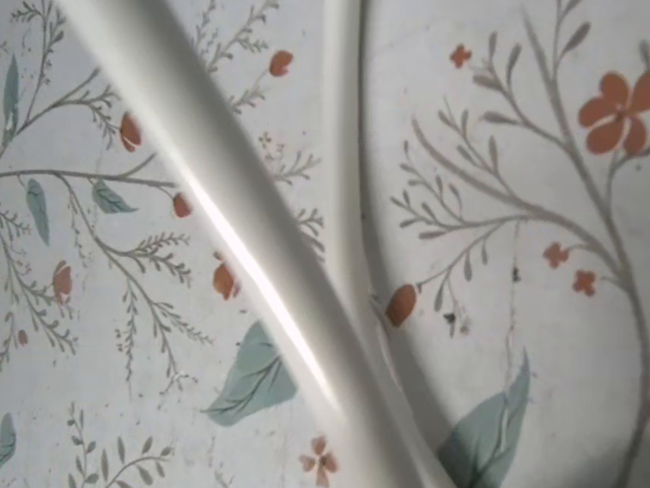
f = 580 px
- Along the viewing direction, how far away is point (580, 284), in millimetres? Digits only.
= 88
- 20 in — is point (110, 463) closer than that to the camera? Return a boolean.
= True
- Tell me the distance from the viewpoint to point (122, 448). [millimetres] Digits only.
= 176
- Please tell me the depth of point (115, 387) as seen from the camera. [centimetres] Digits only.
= 18.0
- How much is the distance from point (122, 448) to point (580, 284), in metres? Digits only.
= 0.139
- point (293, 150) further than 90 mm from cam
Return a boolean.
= True
